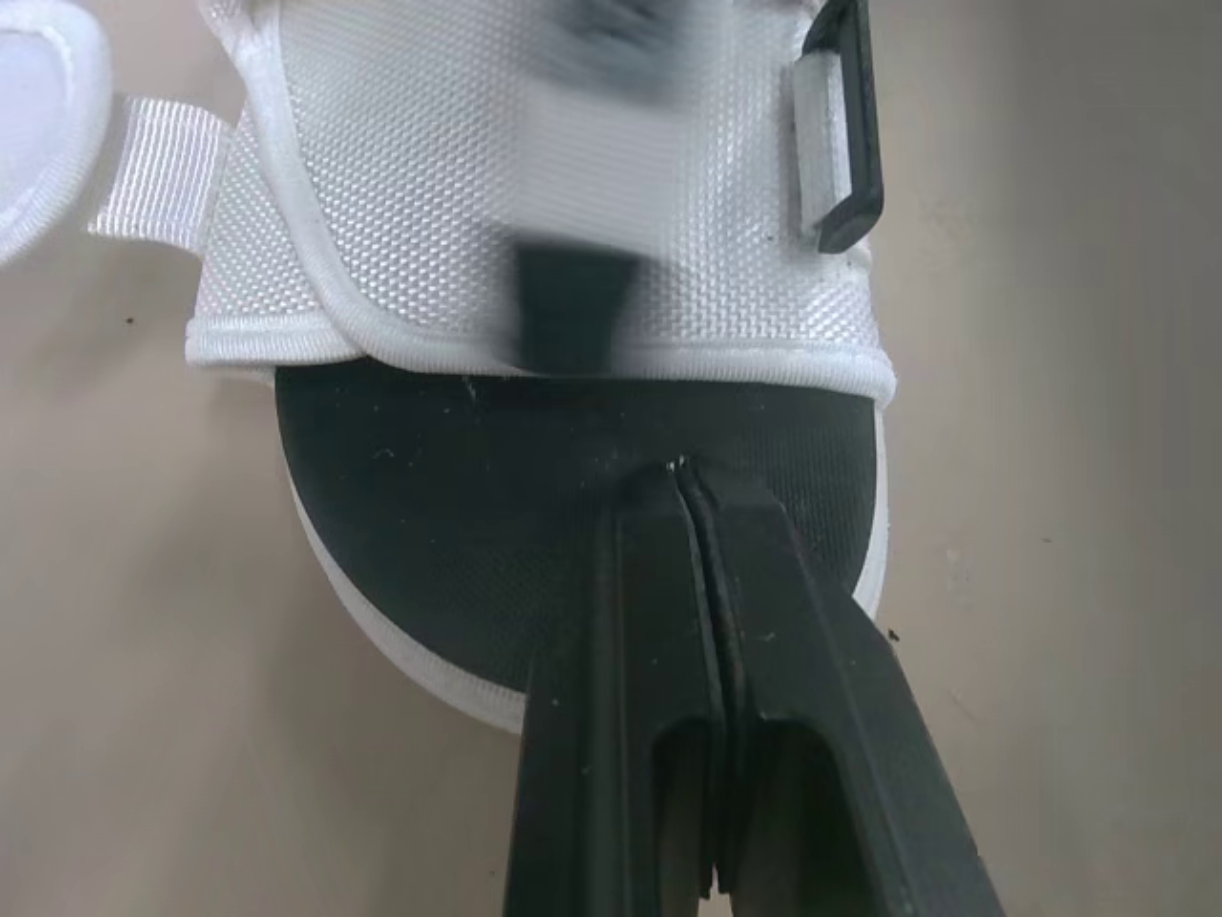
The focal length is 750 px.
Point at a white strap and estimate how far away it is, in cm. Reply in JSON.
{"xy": [172, 144], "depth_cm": 11.9}
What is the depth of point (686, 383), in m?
0.097
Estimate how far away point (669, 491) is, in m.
0.081
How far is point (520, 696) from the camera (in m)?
0.091
